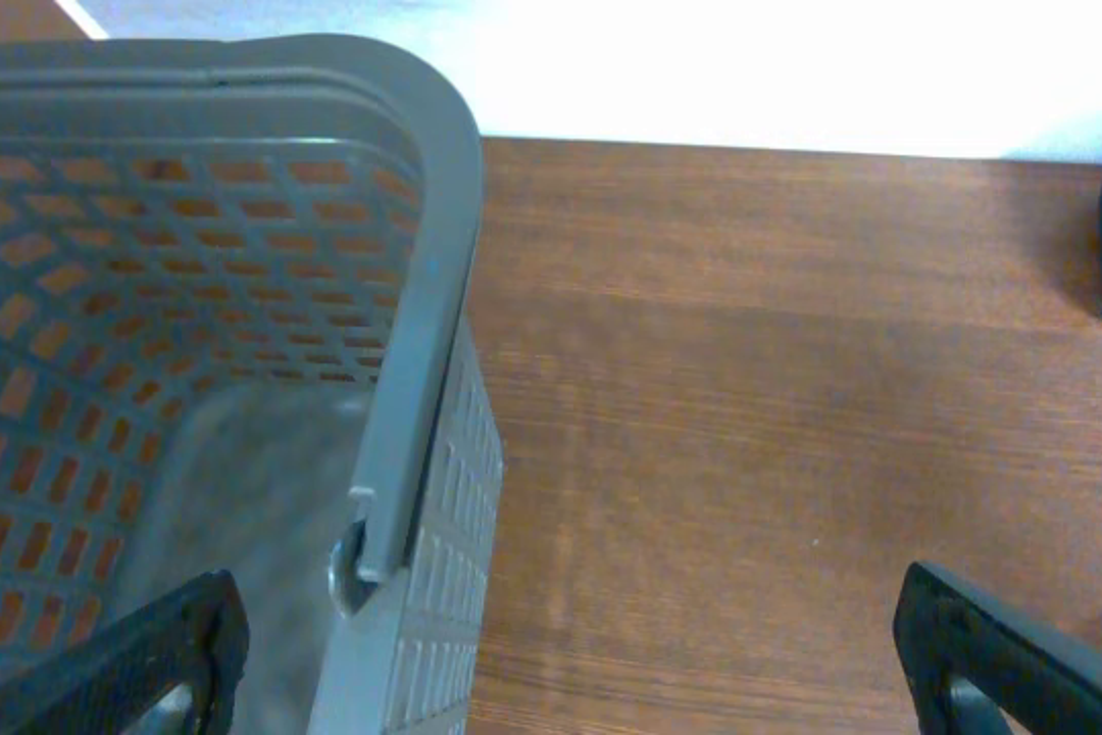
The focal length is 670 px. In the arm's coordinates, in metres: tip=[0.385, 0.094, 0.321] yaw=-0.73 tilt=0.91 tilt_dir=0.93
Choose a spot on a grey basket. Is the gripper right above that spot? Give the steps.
Grey basket: at (203, 201)
Where the gripper would land: (636, 666)
Gap right in the picture ≈ -0.204 m
Gap up in the picture ≈ 0.205 m
Picture right, in the arm's axes = (cos(yaw), sin(yaw)) = (cos(-0.73), sin(-0.73)) = (0.745, -0.667)
Picture up, in the arm's axes = (-sin(yaw), cos(yaw)) = (0.667, 0.745)
Move = gap right × picture right + gap up × picture up = -0.204 × (0.745, -0.667) + 0.205 × (0.667, 0.745) = (-0.015, 0.289) m
New position = tip + move = (0.385, 0.094) + (-0.015, 0.289) = (0.370, 0.383) m
Length of the move = √((-0.015)² + 0.289²) = 0.289 m
Lined up (within 0.02 m)? 0.289 ≥ 0.02, so no
